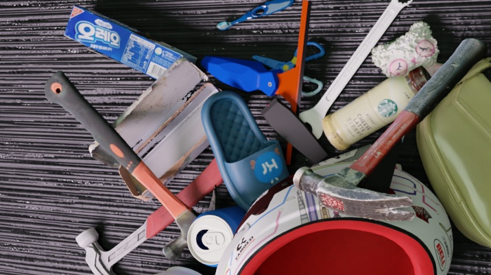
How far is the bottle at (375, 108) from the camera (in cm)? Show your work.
Edge pixels: (327, 138), (429, 75)
Real size parallel to the image plane: about 17.0 cm
Size in pixels = sqrt((429 - 327)^2 + (138 - 75)^2) = 120 px
Focal length: about 630 px
Depth = focal length * real size / size in pixels = 630 * 17.0 / 120 = 89.2 cm
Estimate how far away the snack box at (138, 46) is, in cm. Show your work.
Edge pixels: (73, 6), (195, 61)
Real size parallel to the image plane: about 22.1 cm
Size in pixels = sqrt((195 - 73)^2 + (61 - 6)^2) = 134 px
Depth = focal length * real size / size in pixels = 630 * 22.1 / 134 = 103.9 cm
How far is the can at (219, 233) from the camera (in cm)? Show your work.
Edge pixels: (236, 205), (203, 264)
Real size parallel to the image plane: about 9.9 cm
Size in pixels = sqrt((236 - 203)^2 + (264 - 205)^2) = 68 px
Depth = focal length * real size / size in pixels = 630 * 9.9 / 68 = 91.7 cm
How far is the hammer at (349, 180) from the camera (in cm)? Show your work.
Edge pixels: (300, 190), (484, 44)
Real size parallel to the image plane: about 28.7 cm
Size in pixels = sqrt((484 - 300)^2 + (190 - 44)^2) = 235 px
Depth = focal length * real size / size in pixels = 630 * 28.7 / 235 = 76.9 cm
